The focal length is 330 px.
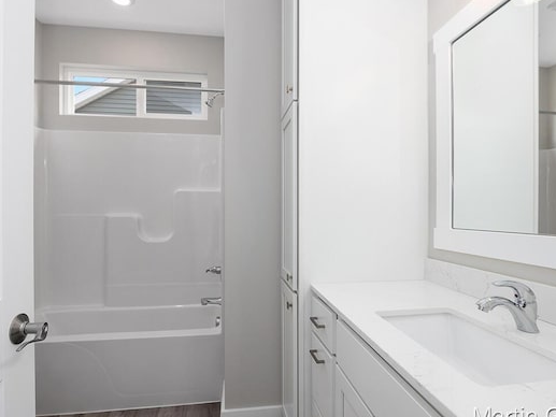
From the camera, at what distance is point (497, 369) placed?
0.84 metres

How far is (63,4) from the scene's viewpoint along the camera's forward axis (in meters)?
2.43

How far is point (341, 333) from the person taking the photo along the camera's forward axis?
1.01m

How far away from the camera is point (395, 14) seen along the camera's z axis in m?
1.44

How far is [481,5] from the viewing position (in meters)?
1.17

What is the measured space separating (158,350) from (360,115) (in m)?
1.73

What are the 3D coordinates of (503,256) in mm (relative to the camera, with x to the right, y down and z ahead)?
(725, 154, 1061)

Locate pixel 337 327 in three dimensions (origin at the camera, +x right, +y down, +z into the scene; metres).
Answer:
(0.19, 0.38, 1.06)

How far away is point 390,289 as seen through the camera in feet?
4.21

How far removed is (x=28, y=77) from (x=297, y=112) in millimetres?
910

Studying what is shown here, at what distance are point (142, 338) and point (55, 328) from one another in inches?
37.6

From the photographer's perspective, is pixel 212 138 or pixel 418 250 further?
pixel 212 138

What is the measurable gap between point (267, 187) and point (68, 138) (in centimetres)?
178

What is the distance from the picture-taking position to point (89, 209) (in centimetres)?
255

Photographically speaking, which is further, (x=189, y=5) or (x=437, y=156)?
(x=189, y=5)

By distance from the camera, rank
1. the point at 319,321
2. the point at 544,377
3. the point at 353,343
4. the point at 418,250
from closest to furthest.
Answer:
1. the point at 544,377
2. the point at 353,343
3. the point at 319,321
4. the point at 418,250

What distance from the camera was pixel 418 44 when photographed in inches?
57.6

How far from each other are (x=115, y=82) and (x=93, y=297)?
1843mm

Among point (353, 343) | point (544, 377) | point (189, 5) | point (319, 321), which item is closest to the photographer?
point (544, 377)

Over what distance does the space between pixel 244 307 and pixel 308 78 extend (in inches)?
46.0

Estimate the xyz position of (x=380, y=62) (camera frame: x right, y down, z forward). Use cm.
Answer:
(44, -63, 143)

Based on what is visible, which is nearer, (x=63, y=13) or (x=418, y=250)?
(x=418, y=250)

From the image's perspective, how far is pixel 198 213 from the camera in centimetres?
269
